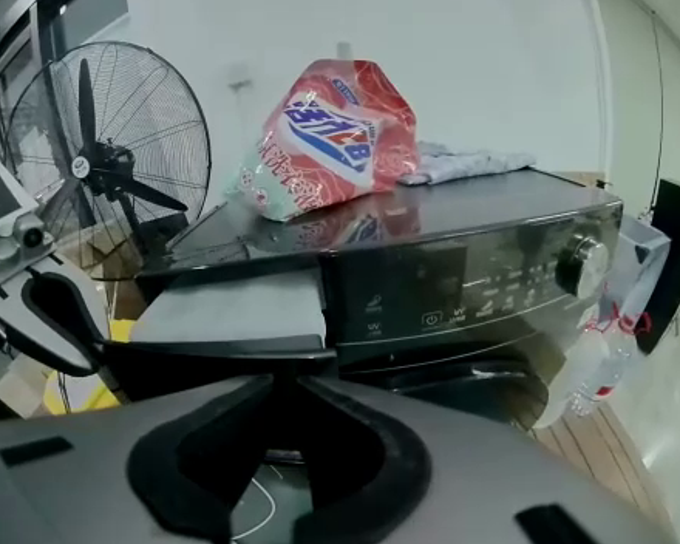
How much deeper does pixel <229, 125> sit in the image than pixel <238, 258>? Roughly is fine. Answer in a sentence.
Pixel <229, 125> is farther by 52 cm.
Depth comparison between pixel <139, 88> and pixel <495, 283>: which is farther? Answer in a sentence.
Pixel <139, 88> lies farther out.
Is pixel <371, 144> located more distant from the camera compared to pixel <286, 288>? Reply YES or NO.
YES.
